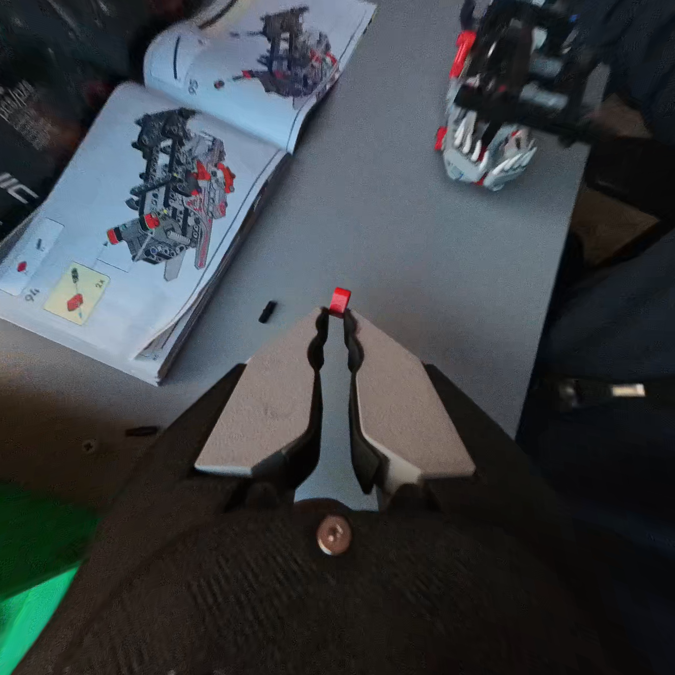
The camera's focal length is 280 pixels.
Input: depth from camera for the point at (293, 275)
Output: Close to 20.6 cm.
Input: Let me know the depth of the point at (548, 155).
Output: That's 25.7 cm.
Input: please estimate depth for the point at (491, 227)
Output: 23.4 cm from the camera.
